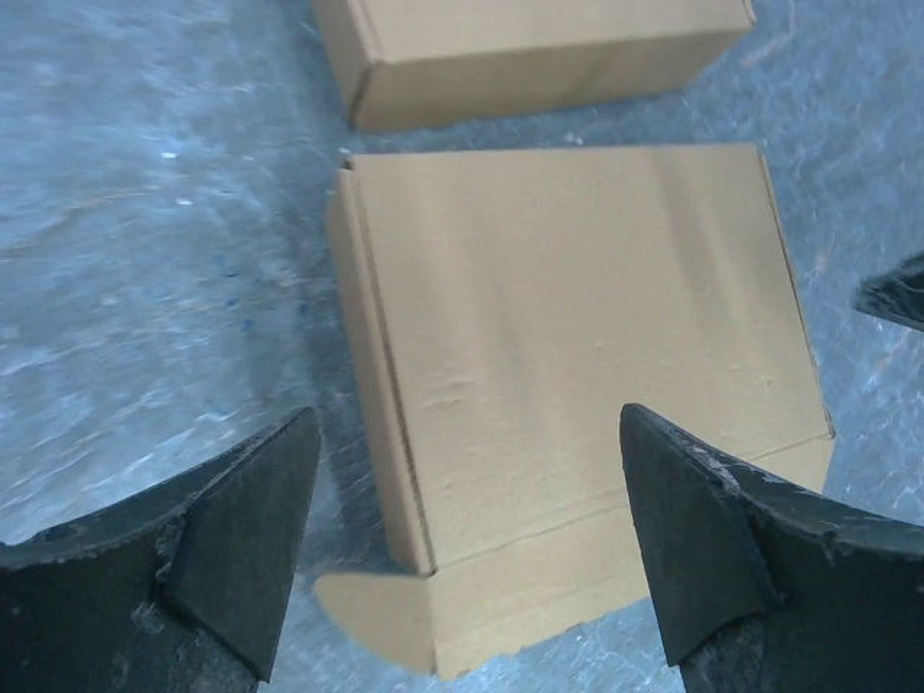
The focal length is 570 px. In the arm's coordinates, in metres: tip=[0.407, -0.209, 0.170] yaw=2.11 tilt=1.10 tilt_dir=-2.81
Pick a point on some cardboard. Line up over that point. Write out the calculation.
Cardboard: pixel (530, 292)
Where the gripper would land: (375, 431)
Gap right in the image ≈ 0.069 m
Gap up in the image ≈ 0.065 m
Image right, in the arm's axes = (cos(yaw), sin(yaw)) = (cos(2.11), sin(2.11)) = (-0.513, 0.858)
Image up, in the arm's axes = (-sin(yaw), cos(yaw)) = (-0.858, -0.513)
Move = gap right × image right + gap up × image up = 0.069 × (-0.513, 0.858) + 0.065 × (-0.858, -0.513) = (-0.091, 0.026) m
New position = tip + move = (0.407, -0.209) + (-0.091, 0.026) = (0.316, -0.183) m
Distance to move = √((-0.091)² + 0.026²) = 0.095 m
Lined up before moving (within 0.02 m)? 0.095 ≥ 0.02, so no
